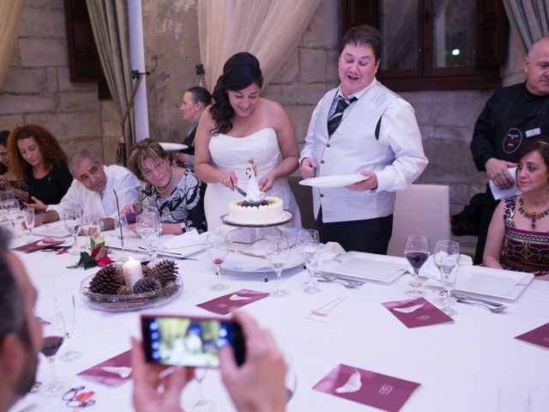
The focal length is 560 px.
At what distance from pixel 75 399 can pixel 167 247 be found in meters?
1.19

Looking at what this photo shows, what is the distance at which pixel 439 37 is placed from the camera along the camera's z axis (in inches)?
180

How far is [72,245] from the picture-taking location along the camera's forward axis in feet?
8.41

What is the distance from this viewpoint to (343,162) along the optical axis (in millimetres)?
2768

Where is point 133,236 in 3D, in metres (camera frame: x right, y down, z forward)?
(-0.68, 0.15, 2.66)

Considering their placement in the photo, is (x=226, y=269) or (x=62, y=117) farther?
(x=62, y=117)

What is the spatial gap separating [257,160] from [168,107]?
2.40 meters

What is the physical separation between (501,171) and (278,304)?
1727mm

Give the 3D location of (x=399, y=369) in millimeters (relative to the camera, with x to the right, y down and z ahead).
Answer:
(292, 382, 1299)

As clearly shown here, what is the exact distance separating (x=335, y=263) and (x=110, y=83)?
428 centimetres

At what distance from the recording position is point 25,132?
416 cm

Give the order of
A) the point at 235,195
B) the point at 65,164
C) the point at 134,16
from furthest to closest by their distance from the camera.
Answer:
the point at 134,16, the point at 65,164, the point at 235,195

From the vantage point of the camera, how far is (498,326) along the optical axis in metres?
1.52

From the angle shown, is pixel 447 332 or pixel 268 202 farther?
pixel 268 202

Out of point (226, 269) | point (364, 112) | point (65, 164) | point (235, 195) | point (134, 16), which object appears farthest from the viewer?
point (134, 16)

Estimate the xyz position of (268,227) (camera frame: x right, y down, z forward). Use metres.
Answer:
(-0.03, 0.10, 2.48)

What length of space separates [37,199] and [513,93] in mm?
3284

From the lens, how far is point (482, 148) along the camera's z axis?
3.15m

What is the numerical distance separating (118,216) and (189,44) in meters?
2.72

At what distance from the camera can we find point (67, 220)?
8.34ft

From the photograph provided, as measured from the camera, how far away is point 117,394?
1250 mm

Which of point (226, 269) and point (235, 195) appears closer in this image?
point (226, 269)

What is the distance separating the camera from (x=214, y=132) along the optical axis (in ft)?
10.4
